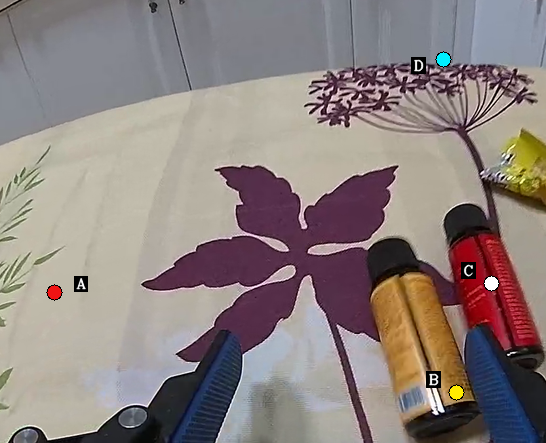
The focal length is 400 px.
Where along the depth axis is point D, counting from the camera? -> 99.7 cm.
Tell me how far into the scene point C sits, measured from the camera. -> 11.7 cm.
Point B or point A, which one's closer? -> Point B.
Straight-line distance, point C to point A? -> 19.8 cm.
